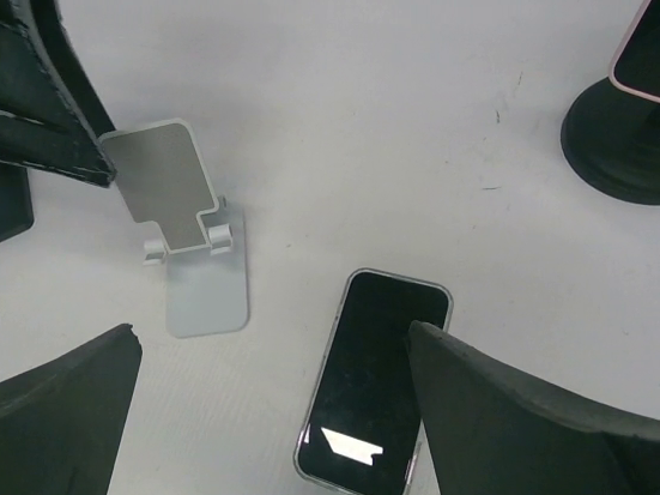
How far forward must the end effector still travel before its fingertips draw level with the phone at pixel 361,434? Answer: 0.032m forward.
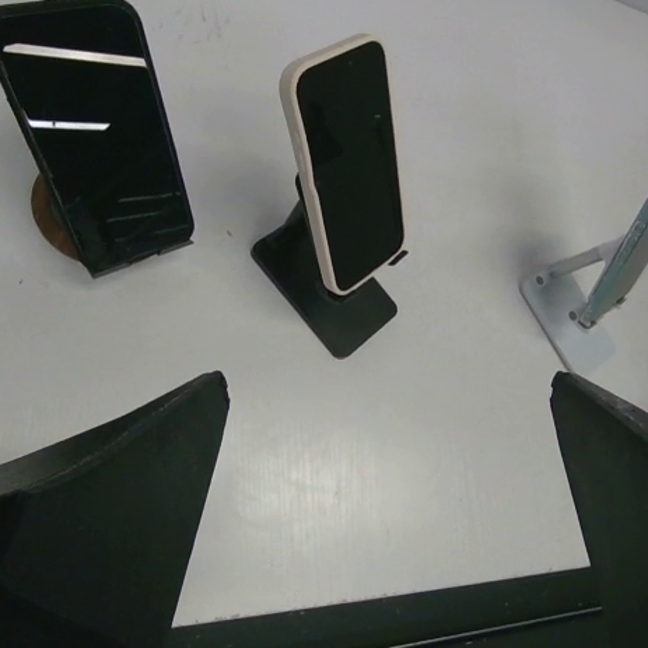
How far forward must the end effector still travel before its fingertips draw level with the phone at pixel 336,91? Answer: 0.201m forward.
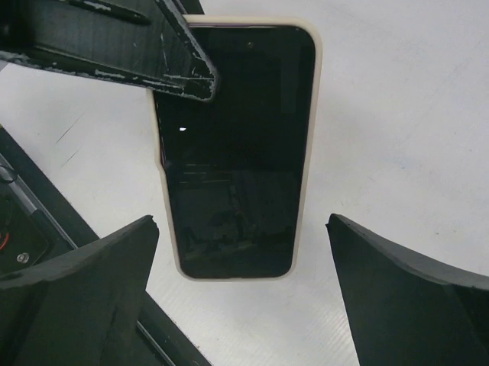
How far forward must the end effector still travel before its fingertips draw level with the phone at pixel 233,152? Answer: 0.022m forward.
